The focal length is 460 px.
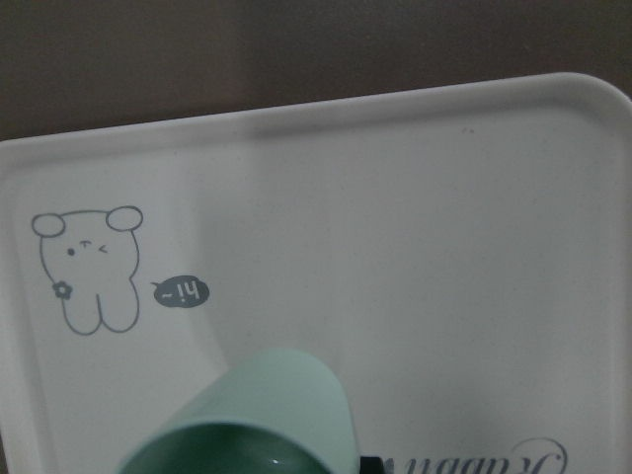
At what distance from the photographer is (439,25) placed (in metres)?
0.192

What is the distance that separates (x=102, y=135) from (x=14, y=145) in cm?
4.5

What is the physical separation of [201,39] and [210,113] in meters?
0.033

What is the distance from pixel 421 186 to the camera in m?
0.199

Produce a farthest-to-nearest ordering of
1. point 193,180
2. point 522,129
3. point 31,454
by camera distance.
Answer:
point 31,454 → point 193,180 → point 522,129

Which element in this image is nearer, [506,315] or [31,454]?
[506,315]

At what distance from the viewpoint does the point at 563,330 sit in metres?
0.199

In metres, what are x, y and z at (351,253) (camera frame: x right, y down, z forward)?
(0.016, 0.008, 0.208)

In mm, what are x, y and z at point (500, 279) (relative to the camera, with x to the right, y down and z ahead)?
(81, 20, 200)

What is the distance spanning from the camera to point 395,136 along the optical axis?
0.197 meters

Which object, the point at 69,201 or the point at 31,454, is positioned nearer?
the point at 69,201

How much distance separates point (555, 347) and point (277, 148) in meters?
0.151

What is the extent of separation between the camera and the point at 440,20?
0.629ft

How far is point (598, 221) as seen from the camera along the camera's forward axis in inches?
7.52

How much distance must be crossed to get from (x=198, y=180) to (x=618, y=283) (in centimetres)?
19.0

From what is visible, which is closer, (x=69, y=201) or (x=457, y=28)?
(x=457, y=28)

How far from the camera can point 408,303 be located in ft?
0.680

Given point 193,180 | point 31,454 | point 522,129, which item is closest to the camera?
point 522,129

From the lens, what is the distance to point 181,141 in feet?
0.690

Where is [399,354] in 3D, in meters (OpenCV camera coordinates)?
(0.038, 0.055, 0.211)

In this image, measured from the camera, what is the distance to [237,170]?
0.686 feet

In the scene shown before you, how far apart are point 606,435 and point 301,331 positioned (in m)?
0.144

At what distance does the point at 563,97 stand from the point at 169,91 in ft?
0.562
